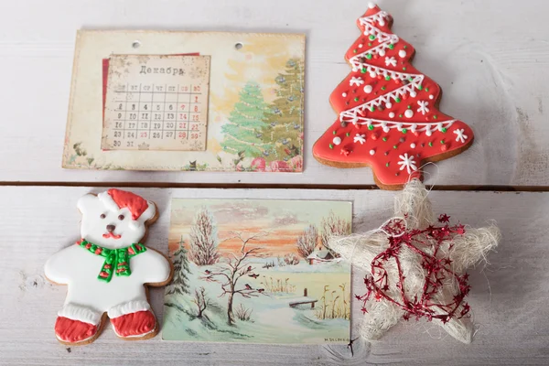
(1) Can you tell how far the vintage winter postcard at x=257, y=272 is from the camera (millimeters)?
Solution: 611 millimeters.
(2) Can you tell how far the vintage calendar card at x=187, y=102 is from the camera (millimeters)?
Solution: 652 millimeters.
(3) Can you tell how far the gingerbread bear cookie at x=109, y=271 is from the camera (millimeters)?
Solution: 597 millimeters.
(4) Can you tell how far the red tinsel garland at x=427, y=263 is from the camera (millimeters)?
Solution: 551 millimeters.
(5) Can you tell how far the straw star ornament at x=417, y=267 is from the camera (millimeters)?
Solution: 549 millimeters.
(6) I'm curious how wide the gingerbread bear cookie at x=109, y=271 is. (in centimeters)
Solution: 9.5 centimeters.
